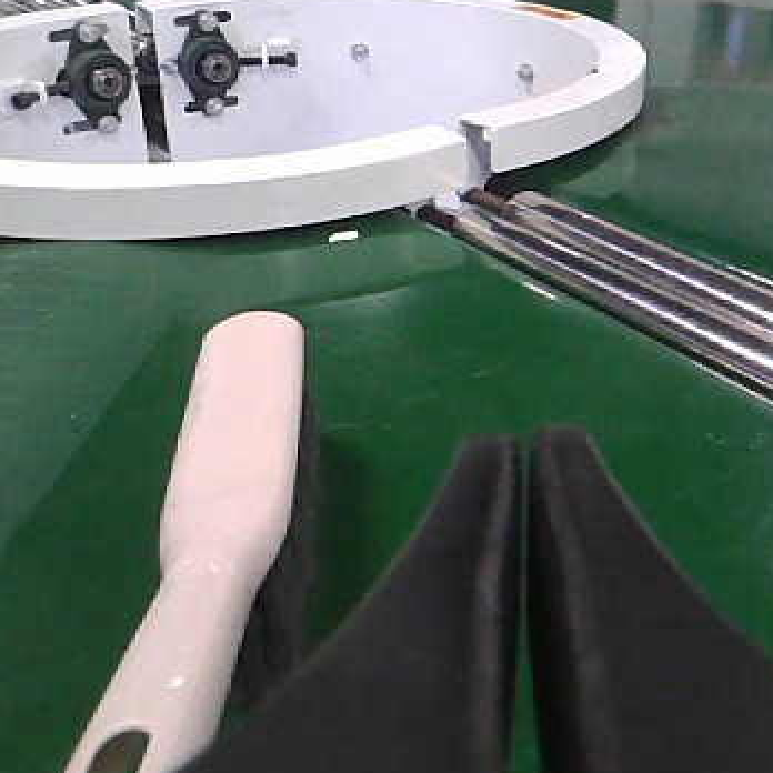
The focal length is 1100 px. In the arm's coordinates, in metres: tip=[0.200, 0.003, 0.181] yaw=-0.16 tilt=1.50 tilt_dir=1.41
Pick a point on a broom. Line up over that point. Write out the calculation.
Broom: pixel (229, 476)
Where the gripper would land: below the picture
Offset right in the picture ≈ -0.082 m
Offset up in the picture ≈ 0.168 m
Picture right, in the arm's axes = (cos(yaw), sin(yaw)) = (cos(-0.16), sin(-0.16)) = (0.987, -0.159)
Picture up, in the arm's axes = (-sin(yaw), cos(yaw)) = (0.159, 0.987)
Move = offset right × picture right + offset up × picture up = -0.082 × (0.987, -0.159) + 0.168 × (0.159, 0.987) = (-0.054, 0.179) m
Target = tip + move = (0.200, 0.003) + (-0.054, 0.179) = (0.146, 0.182) m
Length of the move = √((-0.054)² + 0.179²) = 0.187 m
Lined up already (within 0.02 m)? 0.187 ≥ 0.02, so no
